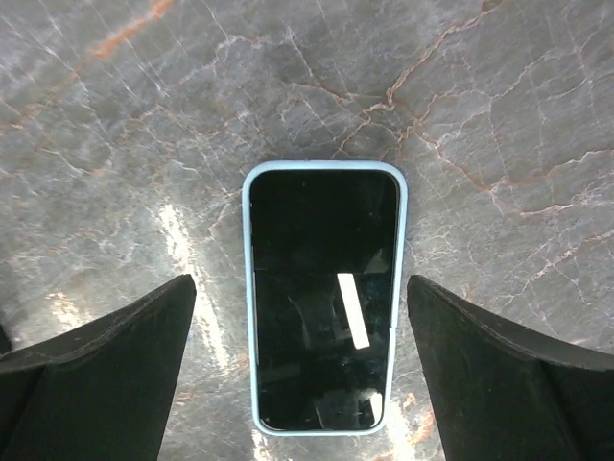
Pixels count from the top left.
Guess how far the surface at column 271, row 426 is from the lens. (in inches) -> 8.1 in.
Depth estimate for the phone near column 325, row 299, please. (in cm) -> 18.5 cm.
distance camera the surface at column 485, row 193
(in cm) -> 18.2 cm.
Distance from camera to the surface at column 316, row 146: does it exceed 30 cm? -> No.
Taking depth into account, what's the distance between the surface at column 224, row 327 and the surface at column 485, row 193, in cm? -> 15.1 cm.
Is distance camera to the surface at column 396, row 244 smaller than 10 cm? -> No.
